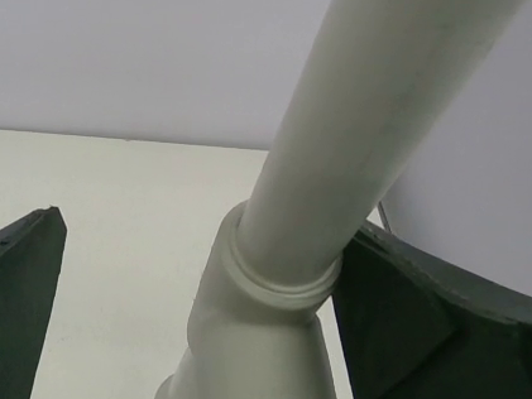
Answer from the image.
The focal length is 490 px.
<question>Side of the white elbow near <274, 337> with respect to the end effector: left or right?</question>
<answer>right</answer>
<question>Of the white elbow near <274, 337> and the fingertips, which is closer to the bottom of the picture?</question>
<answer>the white elbow near <274, 337></answer>
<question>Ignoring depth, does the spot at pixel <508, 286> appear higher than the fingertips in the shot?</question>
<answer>no</answer>
